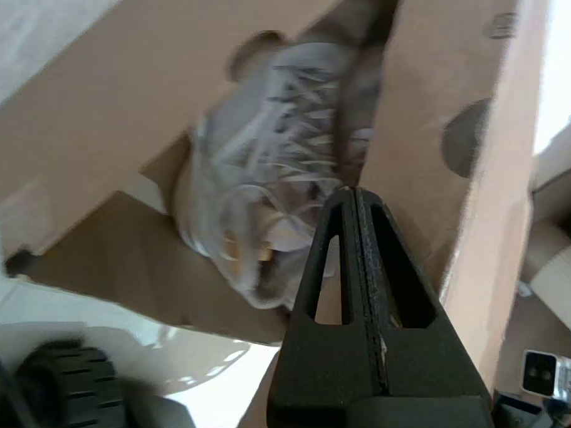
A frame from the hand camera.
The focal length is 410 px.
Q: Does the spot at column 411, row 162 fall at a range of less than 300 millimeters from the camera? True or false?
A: True.
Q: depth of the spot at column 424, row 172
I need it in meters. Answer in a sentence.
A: From where the picture was taken, the spot at column 424, row 172 is about 0.123 meters away.
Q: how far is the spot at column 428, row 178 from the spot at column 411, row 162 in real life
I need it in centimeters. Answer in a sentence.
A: The distance from the spot at column 411, row 162 to the spot at column 428, row 178 is 0.8 centimeters.
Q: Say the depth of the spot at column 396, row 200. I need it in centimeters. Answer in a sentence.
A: The depth of the spot at column 396, row 200 is 12.8 centimeters.
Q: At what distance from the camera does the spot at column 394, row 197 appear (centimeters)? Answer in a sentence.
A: The spot at column 394, row 197 has a depth from the camera of 12.8 centimeters.
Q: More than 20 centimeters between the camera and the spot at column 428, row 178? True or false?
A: False.
